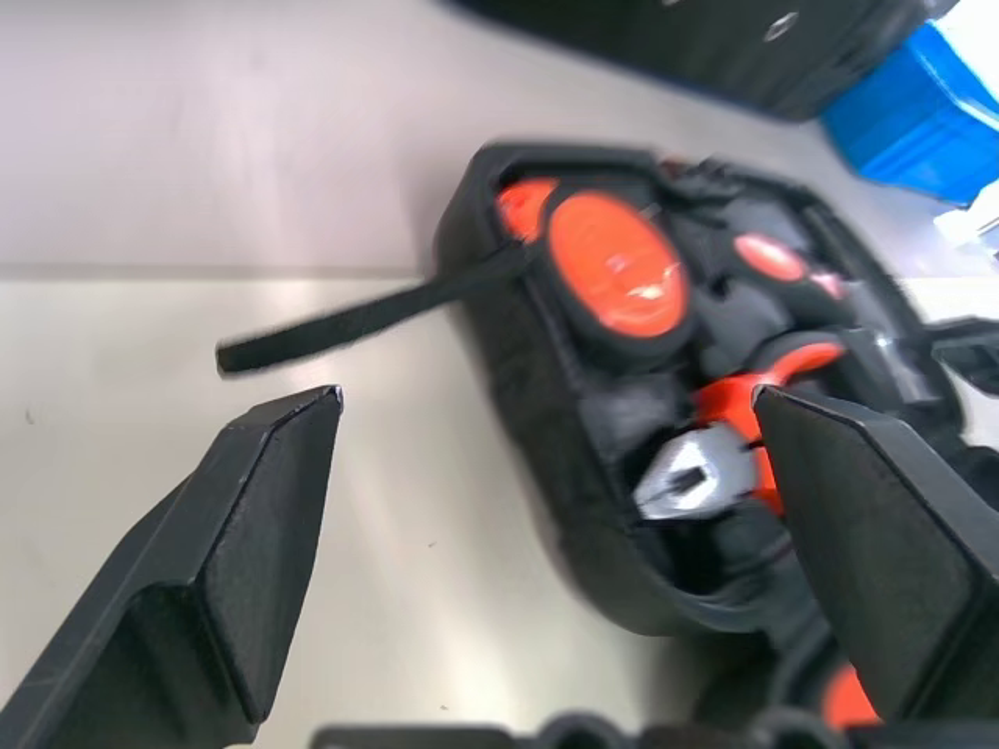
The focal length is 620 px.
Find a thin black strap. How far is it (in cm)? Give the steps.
Position in the image: (367, 317)
Endpoints: (217, 367), (540, 255)
Apparent size = sqrt((540 - 217)^2 + (367 - 255)^2) = 342 px
True size ≈ 7.9 cm
Distance = focal length * true size / apparent size = 620 * 7.9 / 342 = 14.3 cm
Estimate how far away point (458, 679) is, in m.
0.122
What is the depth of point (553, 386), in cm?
14.5
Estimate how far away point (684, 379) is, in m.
0.181
